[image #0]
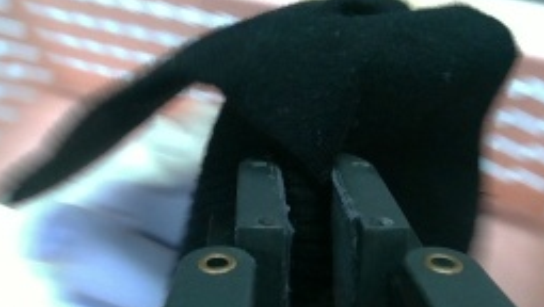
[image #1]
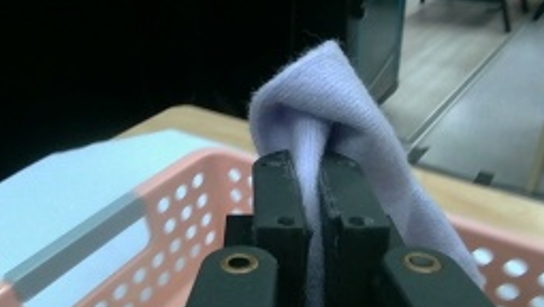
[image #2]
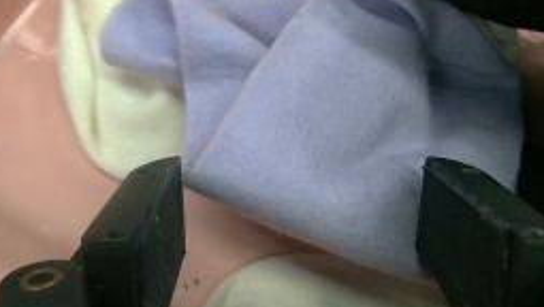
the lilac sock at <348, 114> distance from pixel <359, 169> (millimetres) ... 12
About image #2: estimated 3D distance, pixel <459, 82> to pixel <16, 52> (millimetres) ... 131
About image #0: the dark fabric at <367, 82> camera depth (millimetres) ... 102
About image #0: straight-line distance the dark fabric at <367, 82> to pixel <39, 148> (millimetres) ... 203
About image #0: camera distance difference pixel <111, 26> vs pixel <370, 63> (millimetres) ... 119
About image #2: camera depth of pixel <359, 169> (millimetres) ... 100
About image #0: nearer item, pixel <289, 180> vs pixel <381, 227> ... pixel <381, 227>
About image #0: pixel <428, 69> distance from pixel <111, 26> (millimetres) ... 166
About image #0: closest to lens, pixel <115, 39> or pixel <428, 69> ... pixel <428, 69>
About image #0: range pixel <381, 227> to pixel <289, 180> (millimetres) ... 30
